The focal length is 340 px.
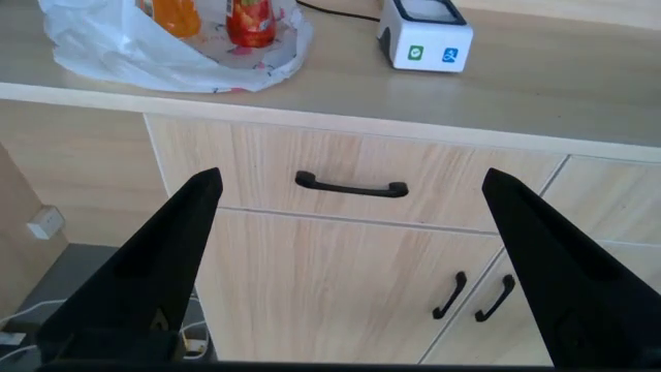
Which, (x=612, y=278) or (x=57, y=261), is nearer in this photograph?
(x=612, y=278)

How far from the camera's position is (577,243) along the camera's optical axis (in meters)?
0.092

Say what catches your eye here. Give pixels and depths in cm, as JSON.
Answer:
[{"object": "black handle", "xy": [351, 188], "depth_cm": 37.9}]

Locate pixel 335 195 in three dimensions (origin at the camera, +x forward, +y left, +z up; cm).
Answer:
(41.0, -0.4, 0.0)

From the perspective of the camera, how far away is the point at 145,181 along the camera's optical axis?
3.356ft

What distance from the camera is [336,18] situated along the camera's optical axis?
0.557m

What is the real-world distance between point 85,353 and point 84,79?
378mm

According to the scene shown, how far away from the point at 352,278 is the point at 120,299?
469 mm

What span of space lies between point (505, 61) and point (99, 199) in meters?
1.181

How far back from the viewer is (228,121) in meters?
0.348

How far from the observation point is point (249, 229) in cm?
45.9

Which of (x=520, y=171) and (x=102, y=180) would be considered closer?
(x=520, y=171)

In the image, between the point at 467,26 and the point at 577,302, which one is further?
the point at 467,26

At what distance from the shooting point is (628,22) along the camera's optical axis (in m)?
0.720

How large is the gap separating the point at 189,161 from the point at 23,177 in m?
0.999

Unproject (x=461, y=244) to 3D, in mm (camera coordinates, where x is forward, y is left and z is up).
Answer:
(462, -174, -66)

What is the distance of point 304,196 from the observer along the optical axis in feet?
1.358

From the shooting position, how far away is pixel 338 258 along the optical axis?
493 millimetres
